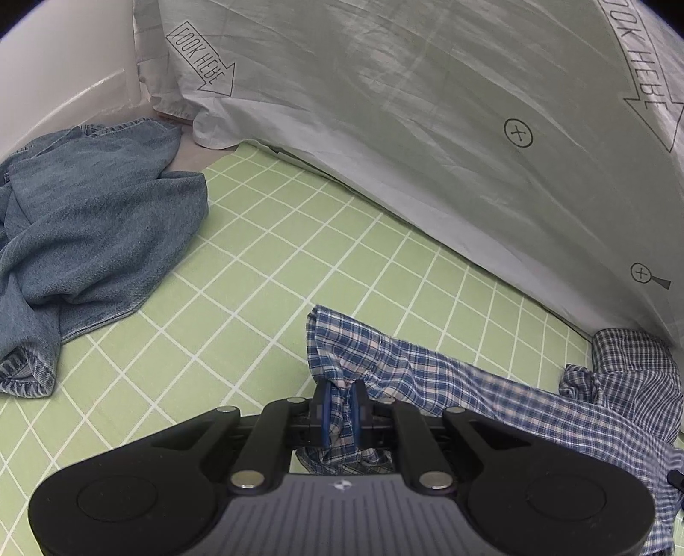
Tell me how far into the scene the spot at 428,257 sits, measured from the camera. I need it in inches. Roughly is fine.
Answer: Roughly 13 inches
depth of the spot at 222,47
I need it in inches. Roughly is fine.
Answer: Roughly 11 inches
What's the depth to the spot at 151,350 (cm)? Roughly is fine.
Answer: Roughly 20 centimeters
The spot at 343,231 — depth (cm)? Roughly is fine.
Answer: Roughly 32 centimeters
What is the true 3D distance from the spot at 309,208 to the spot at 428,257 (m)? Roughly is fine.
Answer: Roughly 0.14 meters
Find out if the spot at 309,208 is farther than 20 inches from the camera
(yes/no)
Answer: No
